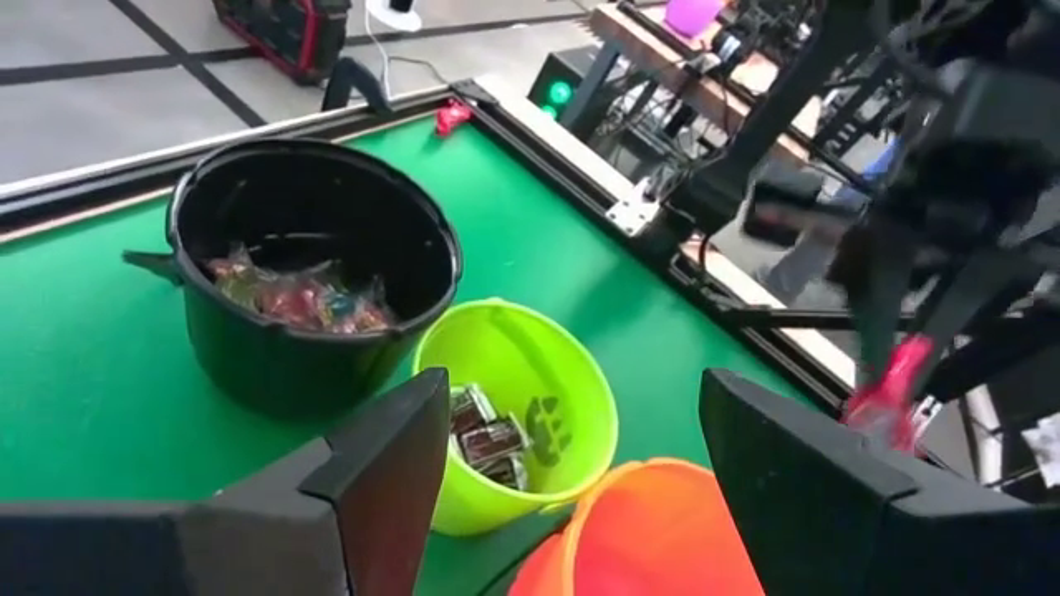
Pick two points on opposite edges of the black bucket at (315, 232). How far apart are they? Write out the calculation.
Real size: about 19.0 cm
Edge pixels: (207, 373), (380, 161)
Size in the image = sqrt((380 - 207)^2 + (373 - 161)^2) = 274 px
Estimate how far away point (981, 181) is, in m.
0.248
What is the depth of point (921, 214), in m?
0.261
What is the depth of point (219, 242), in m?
0.374
